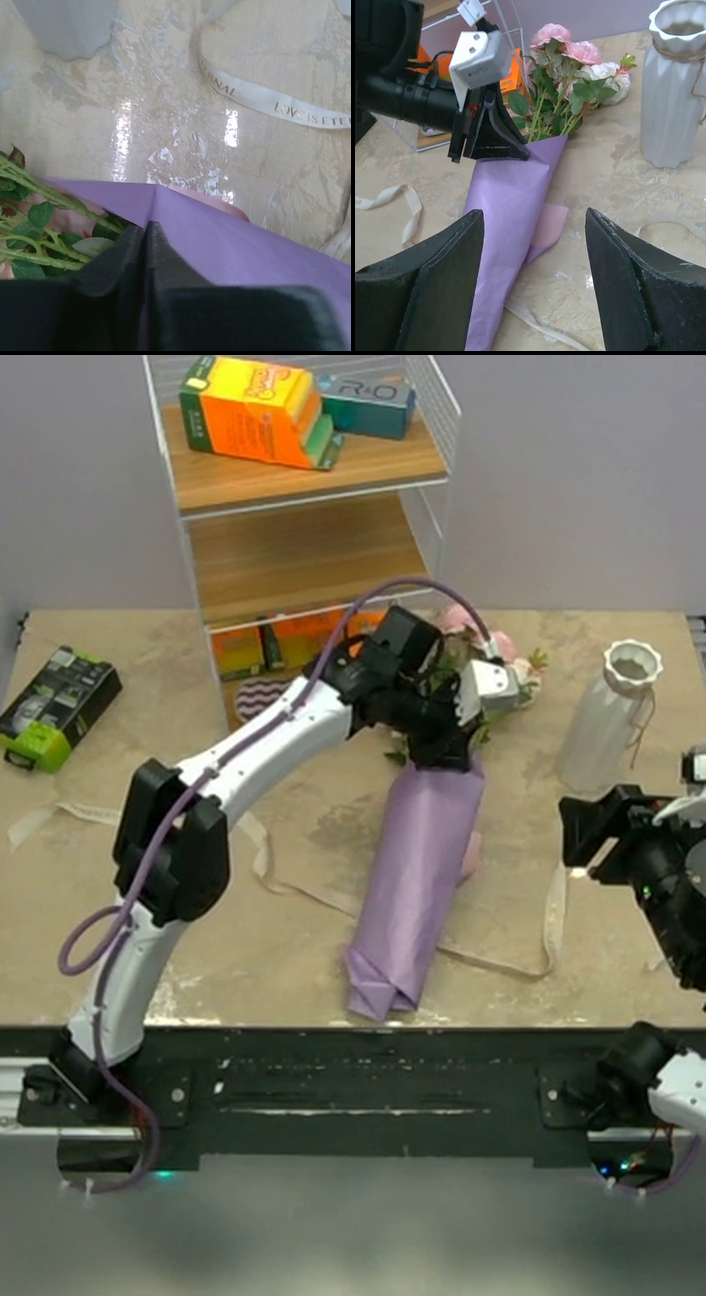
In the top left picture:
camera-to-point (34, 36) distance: 257 millimeters
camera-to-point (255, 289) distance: 33 millimeters
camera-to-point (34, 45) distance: 281 millimeters
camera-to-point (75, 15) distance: 222 millimeters
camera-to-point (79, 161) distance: 276 millimeters
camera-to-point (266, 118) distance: 306 millimeters
